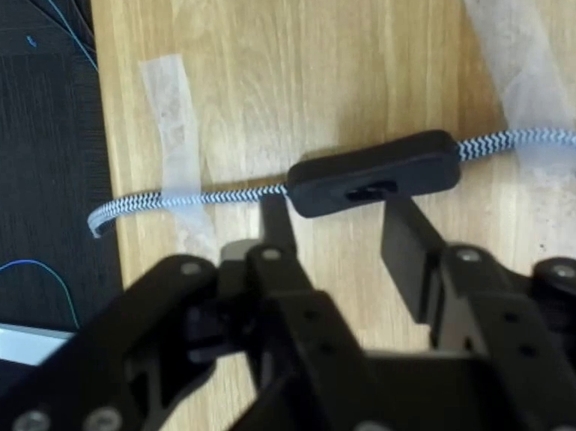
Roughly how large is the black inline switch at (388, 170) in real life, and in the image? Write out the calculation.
Real span ≈ 5.6 cm
Edge pixels: (287, 191), (458, 156)
Apparent span = √((458 - 287)² + (191 - 156)²) = 175 px
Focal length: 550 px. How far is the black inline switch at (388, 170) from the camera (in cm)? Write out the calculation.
Distance from the camera = focal length · real span / apparent span = 550 · 5.6 / 175 = 17.6 cm
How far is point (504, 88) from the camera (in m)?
0.182
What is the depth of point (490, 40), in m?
0.180
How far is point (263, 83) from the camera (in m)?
0.206
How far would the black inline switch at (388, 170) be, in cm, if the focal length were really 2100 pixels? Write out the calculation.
Distance from the camera = focal length · real span / apparent span = 2100 · 5.6 / 175 = 67.2 cm
